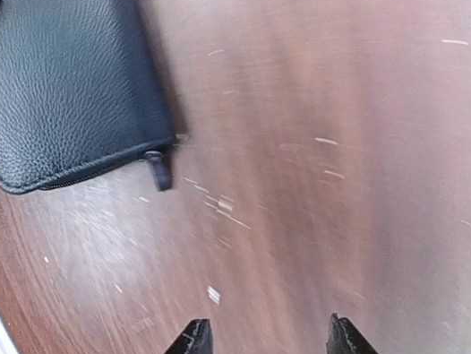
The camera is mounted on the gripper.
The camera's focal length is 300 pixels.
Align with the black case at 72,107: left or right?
left

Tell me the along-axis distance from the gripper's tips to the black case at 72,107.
around 2.8 inches

